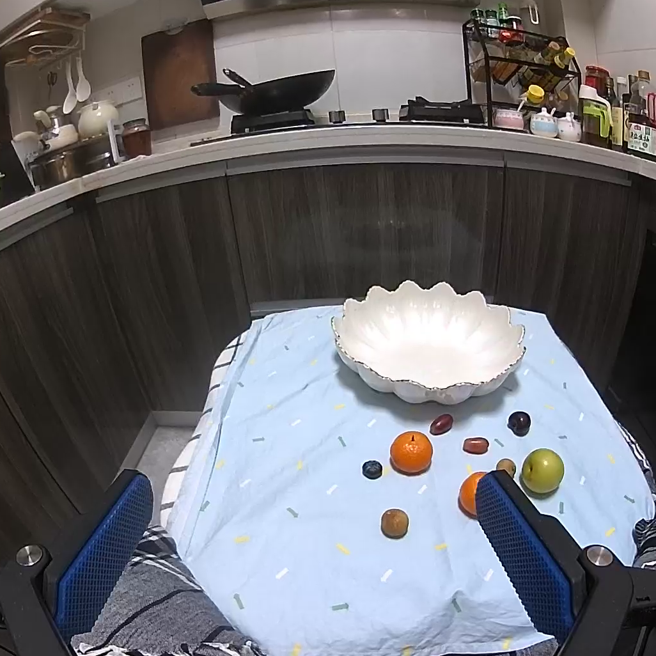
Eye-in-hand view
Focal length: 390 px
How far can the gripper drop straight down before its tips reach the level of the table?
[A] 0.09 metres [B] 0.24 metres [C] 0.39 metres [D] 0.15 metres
B
